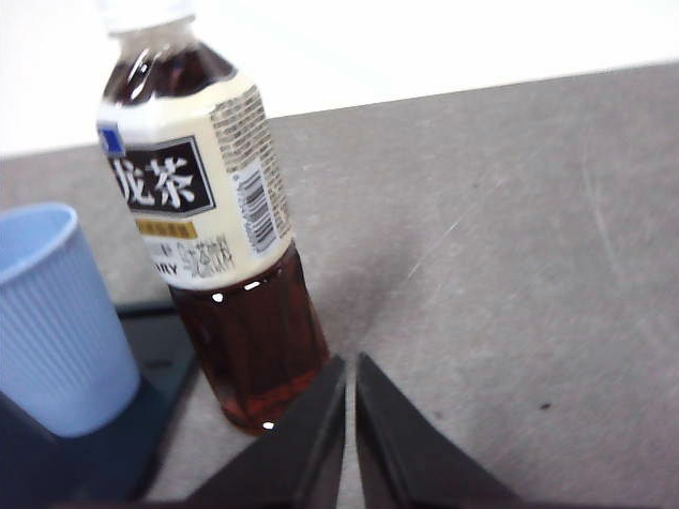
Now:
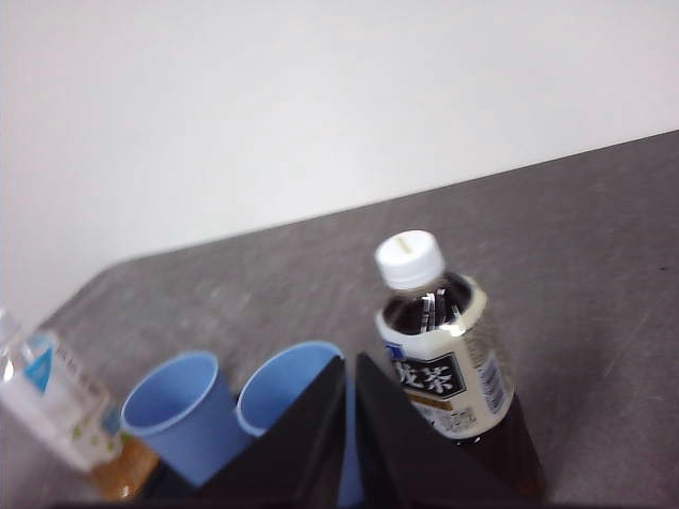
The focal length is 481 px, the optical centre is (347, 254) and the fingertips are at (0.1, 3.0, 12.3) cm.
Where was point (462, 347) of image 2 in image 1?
[208, 132]
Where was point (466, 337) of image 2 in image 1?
[214, 115]
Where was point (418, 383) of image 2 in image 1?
[147, 195]
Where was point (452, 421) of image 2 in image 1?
[198, 258]
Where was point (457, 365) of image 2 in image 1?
[201, 161]
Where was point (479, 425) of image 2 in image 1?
[237, 268]
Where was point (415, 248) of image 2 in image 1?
out of view
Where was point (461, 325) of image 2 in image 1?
[208, 98]
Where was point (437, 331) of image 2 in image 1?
[171, 102]
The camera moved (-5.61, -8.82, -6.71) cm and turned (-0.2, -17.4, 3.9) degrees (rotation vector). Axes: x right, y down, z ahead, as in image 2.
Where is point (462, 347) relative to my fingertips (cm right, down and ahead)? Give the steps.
In image 1: (208, 132)
Lens distortion: small
Without the rotation = (208, 132) rotated by (0.2, 17.4, -3.9) degrees = (350, 140)
Parallax in y = 140 - 347 = -207 px
Pixels from centre = 140 - 254 = -114 px
Depth = (focal length * move down - pixels from centre * move ahead) / parallax = (481 * (-8.82) - (-114) * (-6.71)) / (-207) = (-4242.42 - 764.94) / (-207) = -5007.36 / (-207) = 24.2 cm
Right of the camera = (x - centre x) * depth / focal length = (462 - 347) * 24.2 / 481 = 5.8 cm
Down from the camera = (y - centre y) * depth / focal length = (347 - 254) * 24.2 / 481 = 4.7 cm
From the fingertips = (right, down, depth) - fingertips = (5.8, 4.7, 24.2) - (0.1, 3.0, 12.3) = (5.7, 1.7, 11.9) cm
Between the fingers? no
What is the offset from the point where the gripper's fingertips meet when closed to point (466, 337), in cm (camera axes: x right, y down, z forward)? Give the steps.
In image 1: (214, 115)
Lens distortion: small
Without the rotation = (214, 115) rotated by (0.2, 17.4, -3.9) degrees = (354, 123)
Parallax in y = 123 - 337 = -214 px
Pixels from centre = 123 - 254 = -131 px
Depth = (focal length * move down - pixels from centre * move ahead) / parallax = (481 * (-8.82) - (-131) * (-6.71)) / (-214) = (-4242.42 - 879.01) / (-214) = -5121.43 / (-214) = 23.9 cm
Right of the camera = (x - centre x) * depth / focal length = (466 - 347) * 23.9 / 481 = 5.9 cm
Down from the camera = (y - centre y) * depth / focal length = (337 - 254) * 23.9 / 481 = 4.1 cm
From the fingertips = (right, down, depth) - fingertips = (5.9, 4.1, 23.9) - (0.1, 3.0, 12.3) = (5.8, 1.1, 11.6) cm
Between the fingers? no
